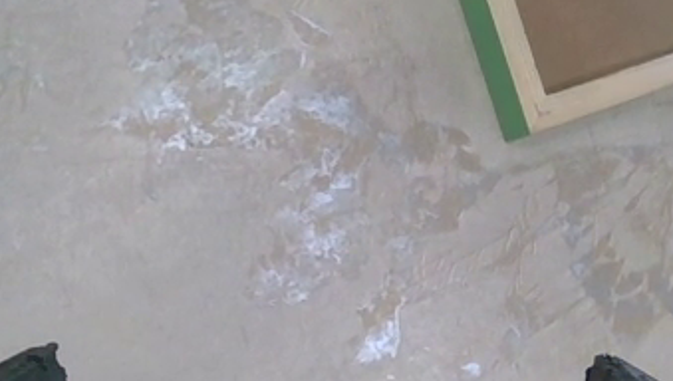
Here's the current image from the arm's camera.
depth reading for the point at x=171, y=96 ... 34.4 centimeters
depth to the point at x=527, y=316 ... 39.7 centimeters
est. distance the point at x=191, y=350 to the point at x=114, y=296 ... 3.7 centimeters
the point at x=537, y=231 ↔ the point at x=527, y=316 distance ... 4.1 centimeters
camera-to-point at x=191, y=350 distance ... 33.6 centimeters
the point at x=114, y=296 range from camera ... 32.8 centimeters
camera depth of the point at x=537, y=231 ... 40.4 centimeters
